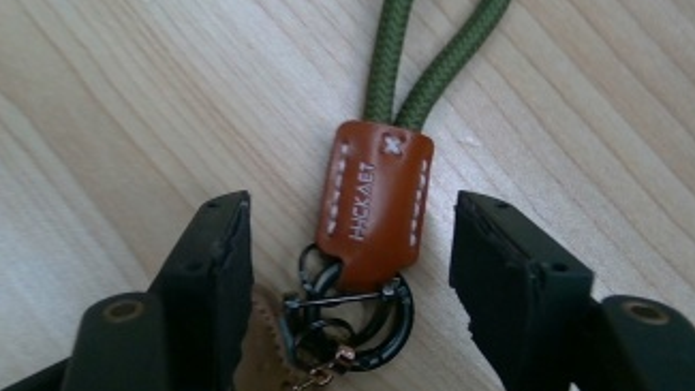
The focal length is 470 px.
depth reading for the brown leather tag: 11 centimeters
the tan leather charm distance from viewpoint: 11 centimeters
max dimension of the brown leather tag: 4 centimeters
